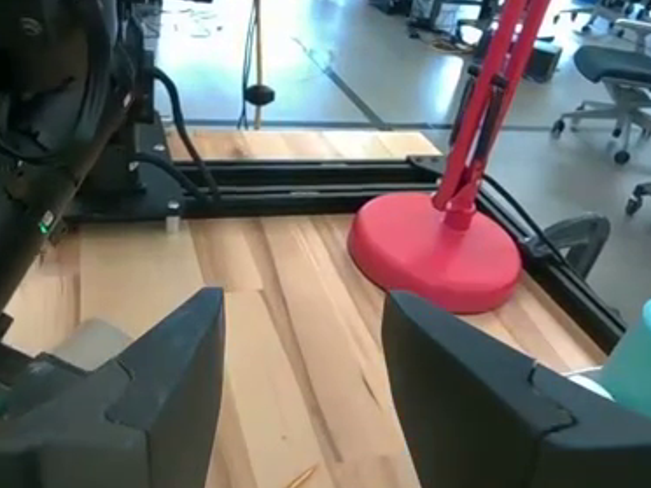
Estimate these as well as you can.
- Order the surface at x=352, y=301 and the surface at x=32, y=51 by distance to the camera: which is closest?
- The surface at x=32, y=51
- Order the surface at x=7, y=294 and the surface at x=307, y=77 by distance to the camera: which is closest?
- The surface at x=7, y=294
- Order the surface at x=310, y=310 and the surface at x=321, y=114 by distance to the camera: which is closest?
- The surface at x=310, y=310
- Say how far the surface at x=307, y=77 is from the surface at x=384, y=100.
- 0.487 m
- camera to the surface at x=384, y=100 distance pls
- 3.281 m
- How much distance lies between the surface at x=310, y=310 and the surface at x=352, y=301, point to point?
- 0.038 m
